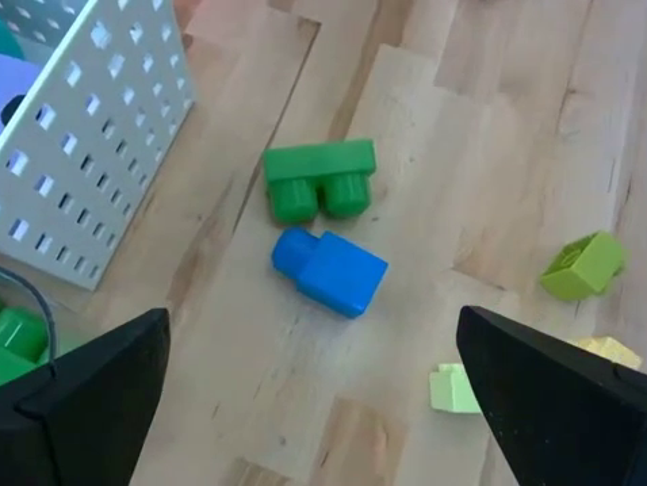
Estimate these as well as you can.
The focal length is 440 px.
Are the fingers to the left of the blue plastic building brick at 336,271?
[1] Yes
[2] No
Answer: [1]
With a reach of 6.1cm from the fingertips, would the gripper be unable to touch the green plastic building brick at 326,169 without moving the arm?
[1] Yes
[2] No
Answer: [1]
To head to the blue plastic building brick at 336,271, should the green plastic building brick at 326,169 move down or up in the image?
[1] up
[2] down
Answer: [2]
